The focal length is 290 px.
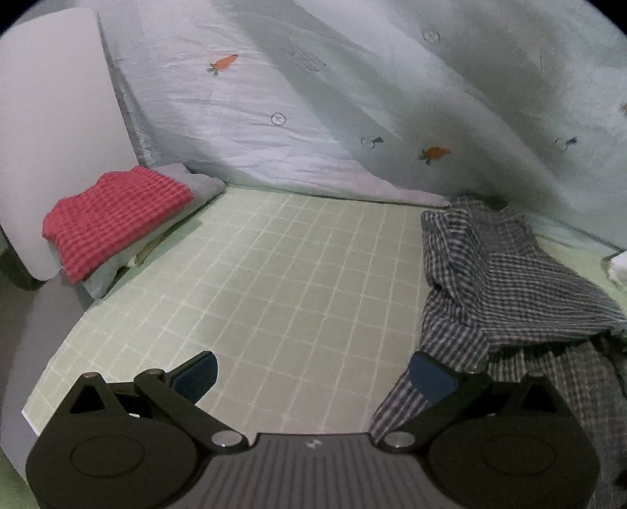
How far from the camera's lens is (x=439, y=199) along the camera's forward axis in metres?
0.546

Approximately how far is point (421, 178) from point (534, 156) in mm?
245

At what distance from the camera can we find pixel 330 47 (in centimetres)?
39.8

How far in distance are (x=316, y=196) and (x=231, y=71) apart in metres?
0.312

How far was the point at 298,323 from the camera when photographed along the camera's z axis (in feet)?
1.162

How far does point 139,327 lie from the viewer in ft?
1.141

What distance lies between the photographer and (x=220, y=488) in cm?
4.2

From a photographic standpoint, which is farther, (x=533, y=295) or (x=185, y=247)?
(x=185, y=247)

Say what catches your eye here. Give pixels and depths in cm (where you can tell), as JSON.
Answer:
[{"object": "green grid mat", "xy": [274, 282], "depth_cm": 40.4}, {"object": "crumpled blue-and-white checked shirt", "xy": [505, 282], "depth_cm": 35.2}, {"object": "white pillow", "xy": [55, 129]}]

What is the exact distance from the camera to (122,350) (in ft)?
1.054

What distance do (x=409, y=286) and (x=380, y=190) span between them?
0.795 feet

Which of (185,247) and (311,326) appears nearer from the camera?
(311,326)

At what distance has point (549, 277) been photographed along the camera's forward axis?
0.346 metres

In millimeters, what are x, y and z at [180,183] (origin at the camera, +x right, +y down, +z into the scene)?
(-233, -162, 470)

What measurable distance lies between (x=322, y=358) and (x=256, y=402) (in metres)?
0.087

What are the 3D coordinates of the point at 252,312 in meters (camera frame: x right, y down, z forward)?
(-0.077, 0.046, 0.368)

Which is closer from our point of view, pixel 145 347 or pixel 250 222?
pixel 145 347

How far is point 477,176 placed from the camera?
1.642 feet
